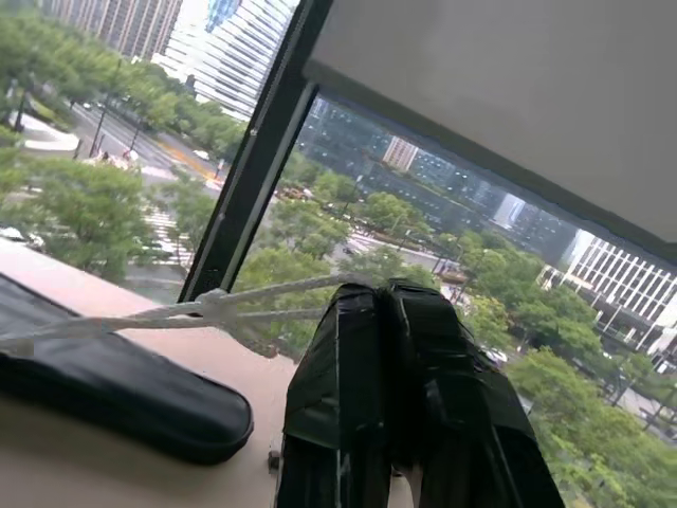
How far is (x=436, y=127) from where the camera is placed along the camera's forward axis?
68.5 centimetres

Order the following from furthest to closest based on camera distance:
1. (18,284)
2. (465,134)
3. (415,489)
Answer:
(465,134) → (18,284) → (415,489)

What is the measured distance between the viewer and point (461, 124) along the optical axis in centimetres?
65.8

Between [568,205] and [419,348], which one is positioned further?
[568,205]

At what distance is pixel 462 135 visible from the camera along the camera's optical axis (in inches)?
26.71

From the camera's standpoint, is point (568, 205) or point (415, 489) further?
point (568, 205)

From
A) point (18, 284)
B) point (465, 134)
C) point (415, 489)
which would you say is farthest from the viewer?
point (465, 134)

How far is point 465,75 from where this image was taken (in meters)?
0.641

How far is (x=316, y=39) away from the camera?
2.152 feet

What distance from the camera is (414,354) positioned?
0.066m

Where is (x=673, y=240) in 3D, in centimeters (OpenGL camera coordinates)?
(56.6, 2.3, -68.6)

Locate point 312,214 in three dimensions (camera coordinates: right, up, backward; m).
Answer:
(-0.043, 0.081, -0.842)

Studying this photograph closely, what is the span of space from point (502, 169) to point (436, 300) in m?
0.697

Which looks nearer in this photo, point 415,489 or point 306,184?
point 415,489

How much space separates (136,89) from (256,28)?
0.271 m

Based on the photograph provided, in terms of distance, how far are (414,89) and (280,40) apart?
27.2cm

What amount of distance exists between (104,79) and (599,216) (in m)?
0.966

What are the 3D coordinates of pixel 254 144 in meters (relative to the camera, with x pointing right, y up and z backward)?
(-0.148, 0.206, -0.776)

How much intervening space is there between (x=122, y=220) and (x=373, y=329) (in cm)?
91.3

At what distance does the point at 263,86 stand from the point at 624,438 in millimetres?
1029

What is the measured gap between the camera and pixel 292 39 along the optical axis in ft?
2.249

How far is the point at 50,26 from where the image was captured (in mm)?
804

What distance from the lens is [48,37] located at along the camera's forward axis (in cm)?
80.8
